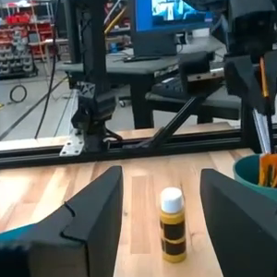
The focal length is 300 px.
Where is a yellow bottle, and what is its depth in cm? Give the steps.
Pixel: (171, 227)
Endpoints: (161, 225), (185, 224)
Span in the image = sqrt((185 - 161)**2 + (225 - 224)**2) = 24 px
Real span ~ 3.0 cm
Depth = focal length * real span / span in the image = 300 * 3.0 / 24 = 37.5 cm
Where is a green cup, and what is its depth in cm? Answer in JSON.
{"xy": [272, 180], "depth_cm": 33.8}
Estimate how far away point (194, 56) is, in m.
0.379
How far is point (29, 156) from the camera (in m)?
0.715
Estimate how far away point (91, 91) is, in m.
0.635
